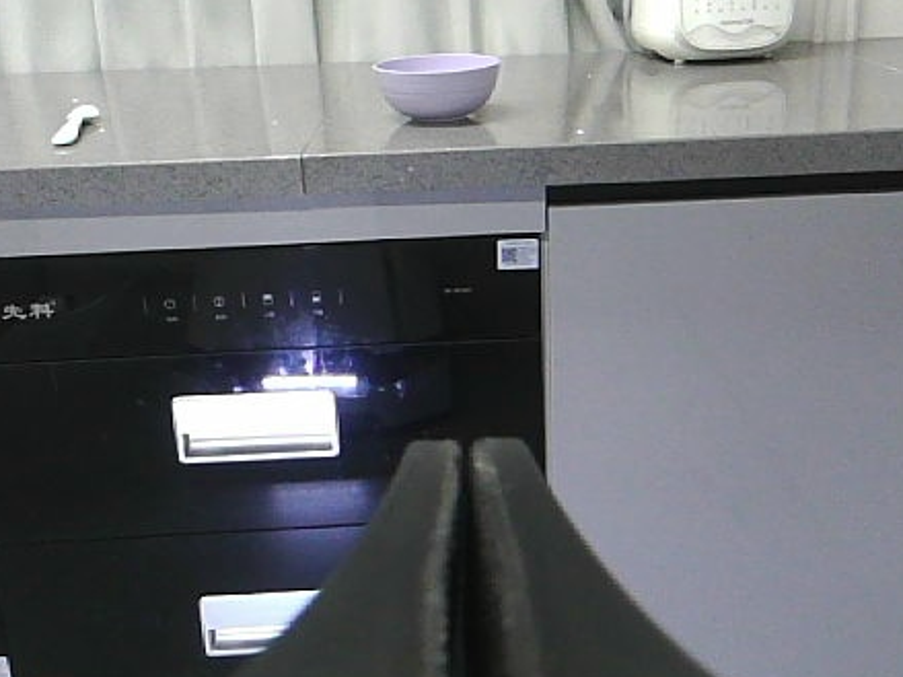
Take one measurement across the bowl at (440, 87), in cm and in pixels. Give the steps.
Physical span ≈ 11.3 cm
Opposite edges: (381, 87), (492, 87)
Span in pixels = 492 − 381 = 111 px
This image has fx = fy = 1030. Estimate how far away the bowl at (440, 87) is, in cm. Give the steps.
Distance = focal length × physical span ÷ span in pixels = 1030 × 11.3 ÷ 111 = 104.9 cm
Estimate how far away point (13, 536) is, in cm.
108.6
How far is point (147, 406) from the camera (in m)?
1.043
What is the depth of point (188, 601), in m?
1.121
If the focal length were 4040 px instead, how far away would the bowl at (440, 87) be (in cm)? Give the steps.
Distance = focal length × physical span ÷ span in pixels = 4040 × 11.3 ÷ 111 = 411.3 cm
